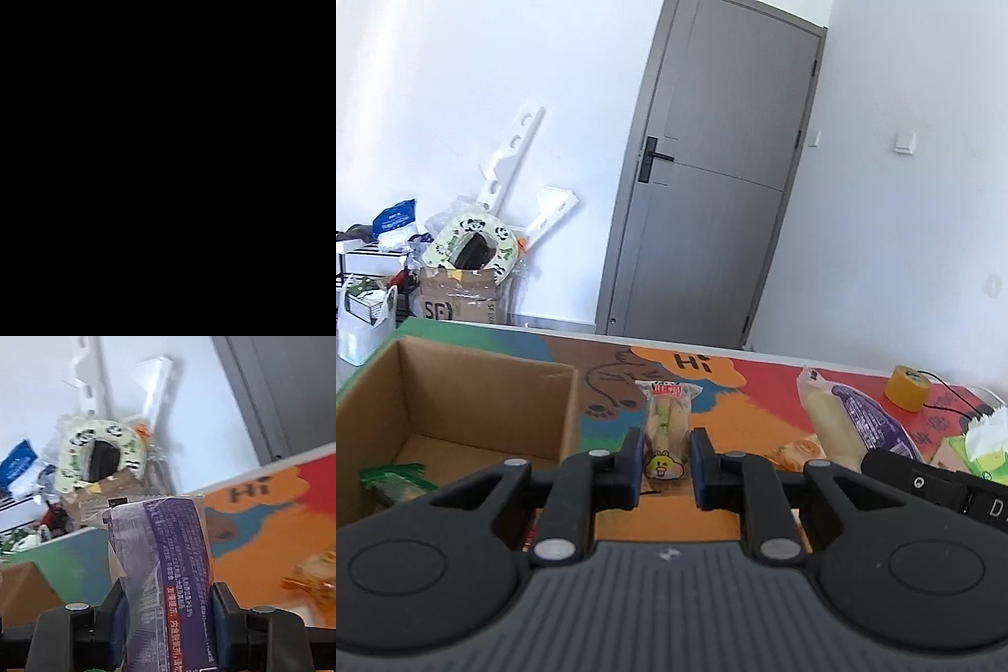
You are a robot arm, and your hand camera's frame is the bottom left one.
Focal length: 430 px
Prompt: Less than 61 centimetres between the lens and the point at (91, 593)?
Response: Yep

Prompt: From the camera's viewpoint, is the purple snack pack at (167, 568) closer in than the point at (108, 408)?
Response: Yep

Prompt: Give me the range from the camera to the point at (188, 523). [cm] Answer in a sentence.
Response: The z-distance from the camera to the point at (188, 523) is 15.2 centimetres.

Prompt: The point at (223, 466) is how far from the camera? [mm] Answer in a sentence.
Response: From the viewpoint of this photo, the point at (223, 466) is 2048 millimetres away.

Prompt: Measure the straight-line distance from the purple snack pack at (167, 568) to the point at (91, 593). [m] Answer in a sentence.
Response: The actual distance between the purple snack pack at (167, 568) and the point at (91, 593) is close to 0.351 metres.

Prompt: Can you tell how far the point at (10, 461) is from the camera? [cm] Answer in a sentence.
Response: The point at (10, 461) appears at a camera distance of 206.9 centimetres.

